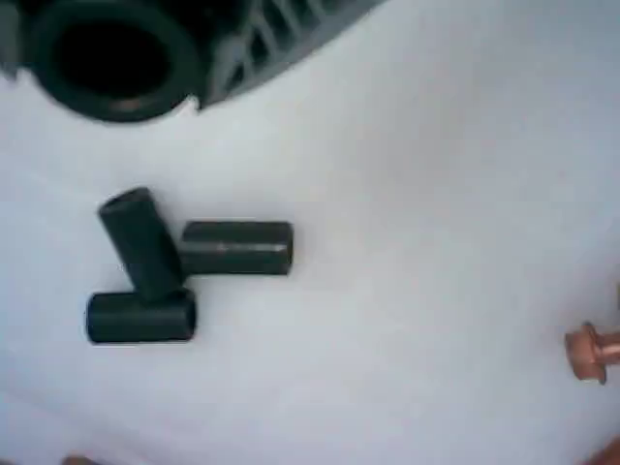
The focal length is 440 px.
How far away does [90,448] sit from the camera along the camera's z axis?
0.778ft

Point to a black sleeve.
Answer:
(111, 60)

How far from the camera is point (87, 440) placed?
23.9cm

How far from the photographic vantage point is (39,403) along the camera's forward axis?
0.799 ft

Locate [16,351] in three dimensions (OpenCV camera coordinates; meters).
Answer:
(-0.177, 0.069, 0.255)

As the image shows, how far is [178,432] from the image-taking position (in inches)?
9.97

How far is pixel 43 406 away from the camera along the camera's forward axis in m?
0.24

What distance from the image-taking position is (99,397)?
25.3 centimetres

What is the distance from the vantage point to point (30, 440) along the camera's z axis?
233 mm

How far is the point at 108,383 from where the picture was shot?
25.7 centimetres

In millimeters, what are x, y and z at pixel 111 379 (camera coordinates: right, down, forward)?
(-123, 86, 258)
